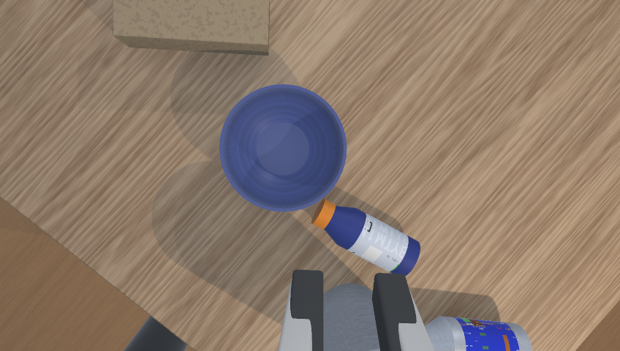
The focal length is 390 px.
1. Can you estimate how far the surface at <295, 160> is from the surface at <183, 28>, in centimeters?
17.1
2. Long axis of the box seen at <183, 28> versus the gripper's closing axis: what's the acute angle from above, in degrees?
0
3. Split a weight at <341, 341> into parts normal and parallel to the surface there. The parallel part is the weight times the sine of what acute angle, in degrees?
90
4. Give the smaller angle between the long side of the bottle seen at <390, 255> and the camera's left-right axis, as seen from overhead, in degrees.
29
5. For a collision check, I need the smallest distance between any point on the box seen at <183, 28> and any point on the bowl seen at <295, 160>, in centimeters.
4.0
